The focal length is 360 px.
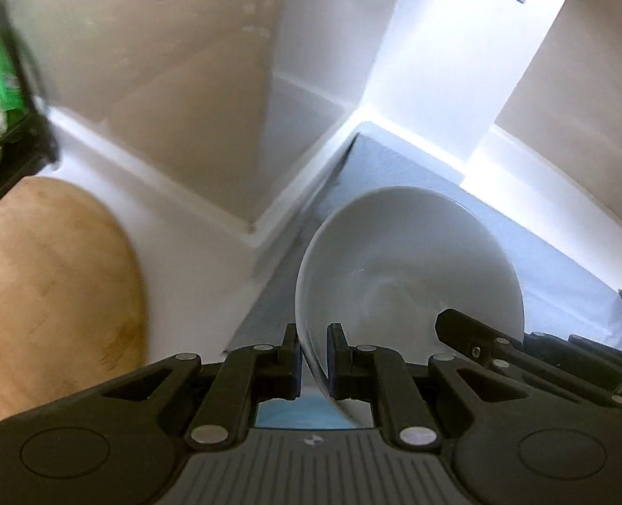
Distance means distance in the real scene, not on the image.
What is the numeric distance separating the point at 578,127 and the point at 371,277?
0.445 meters

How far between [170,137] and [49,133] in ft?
0.750

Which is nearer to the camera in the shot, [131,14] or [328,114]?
[131,14]

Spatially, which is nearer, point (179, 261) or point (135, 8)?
point (135, 8)

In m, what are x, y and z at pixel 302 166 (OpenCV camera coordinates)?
(-0.008, -0.076, 0.306)

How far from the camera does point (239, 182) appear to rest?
0.232 m

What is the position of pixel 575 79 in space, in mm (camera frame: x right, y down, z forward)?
(353, -231, 329)

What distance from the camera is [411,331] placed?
7.06 inches

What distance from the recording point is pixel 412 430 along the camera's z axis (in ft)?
0.195

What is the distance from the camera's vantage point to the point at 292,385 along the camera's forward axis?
0.322 ft

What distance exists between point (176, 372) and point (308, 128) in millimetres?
220

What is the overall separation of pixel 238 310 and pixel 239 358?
19.0cm

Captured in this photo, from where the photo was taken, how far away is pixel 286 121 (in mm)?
214

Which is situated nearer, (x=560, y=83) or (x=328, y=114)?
(x=328, y=114)

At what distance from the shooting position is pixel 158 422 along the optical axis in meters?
0.063

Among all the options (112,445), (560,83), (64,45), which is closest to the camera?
(112,445)

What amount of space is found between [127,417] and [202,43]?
0.170m

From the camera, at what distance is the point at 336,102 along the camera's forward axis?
0.292 m

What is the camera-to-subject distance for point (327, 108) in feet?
0.902

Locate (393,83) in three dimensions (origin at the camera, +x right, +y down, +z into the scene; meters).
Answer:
(0.088, -0.182, 0.340)

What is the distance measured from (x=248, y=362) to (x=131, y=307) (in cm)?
20.3

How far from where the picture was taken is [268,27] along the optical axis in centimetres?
13.6

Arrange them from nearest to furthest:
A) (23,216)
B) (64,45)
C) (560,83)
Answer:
(64,45) < (23,216) < (560,83)
